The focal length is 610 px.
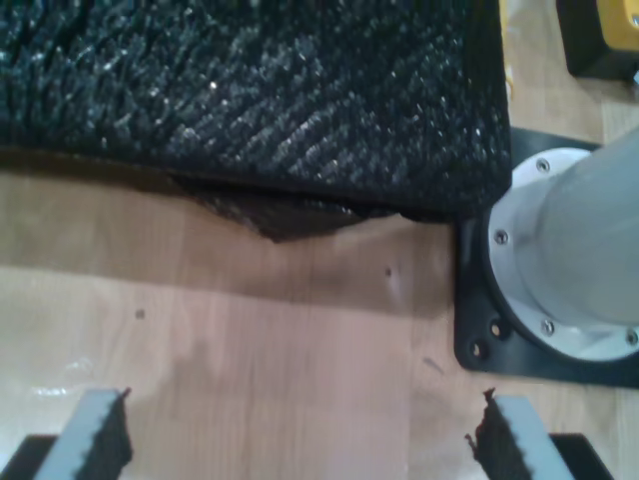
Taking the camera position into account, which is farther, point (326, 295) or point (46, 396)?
point (326, 295)

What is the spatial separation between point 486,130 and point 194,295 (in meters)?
0.161

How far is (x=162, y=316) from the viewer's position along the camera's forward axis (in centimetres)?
30.3

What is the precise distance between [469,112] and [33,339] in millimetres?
223

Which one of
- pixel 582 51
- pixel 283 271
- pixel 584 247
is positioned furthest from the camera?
pixel 582 51

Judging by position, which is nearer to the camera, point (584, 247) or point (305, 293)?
point (584, 247)

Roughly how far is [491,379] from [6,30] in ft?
0.929

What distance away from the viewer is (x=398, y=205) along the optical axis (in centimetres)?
25.1

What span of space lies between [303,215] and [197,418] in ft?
0.368

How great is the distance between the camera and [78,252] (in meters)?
0.301

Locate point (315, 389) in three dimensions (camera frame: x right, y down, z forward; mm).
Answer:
(-3, 74, 314)

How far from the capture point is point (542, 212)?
33.7 cm

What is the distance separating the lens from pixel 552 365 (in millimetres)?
327

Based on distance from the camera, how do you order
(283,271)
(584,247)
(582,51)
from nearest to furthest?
(584,247) < (283,271) < (582,51)

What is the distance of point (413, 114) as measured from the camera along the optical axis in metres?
0.251

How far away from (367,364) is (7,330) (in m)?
0.176

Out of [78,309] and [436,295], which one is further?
[436,295]

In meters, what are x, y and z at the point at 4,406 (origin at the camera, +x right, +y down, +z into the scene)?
(-0.143, 0.073, 0.277)

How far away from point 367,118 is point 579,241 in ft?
0.396

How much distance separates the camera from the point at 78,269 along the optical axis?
29.9 centimetres

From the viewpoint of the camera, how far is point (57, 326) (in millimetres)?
291

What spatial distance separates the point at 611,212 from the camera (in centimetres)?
26.8

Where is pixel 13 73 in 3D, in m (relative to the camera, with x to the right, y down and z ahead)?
(-0.108, -0.060, 0.215)
